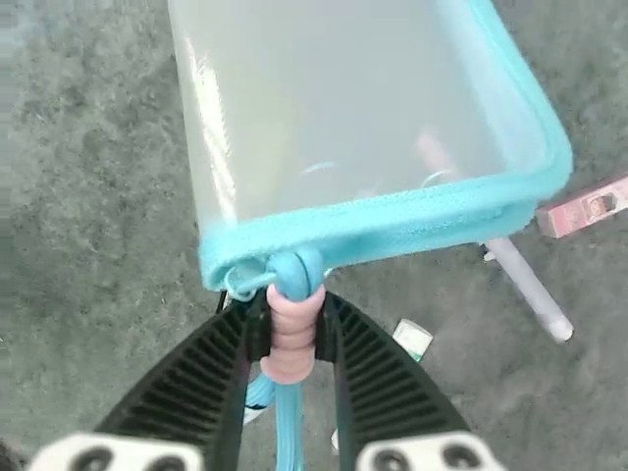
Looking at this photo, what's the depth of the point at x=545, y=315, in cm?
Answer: 25.6
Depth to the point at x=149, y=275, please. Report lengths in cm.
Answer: 24.4
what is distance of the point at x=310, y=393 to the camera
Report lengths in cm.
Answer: 25.9
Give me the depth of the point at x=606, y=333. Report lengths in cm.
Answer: 26.8
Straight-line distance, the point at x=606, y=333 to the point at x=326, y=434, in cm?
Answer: 17.9
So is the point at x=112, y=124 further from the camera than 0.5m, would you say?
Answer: no
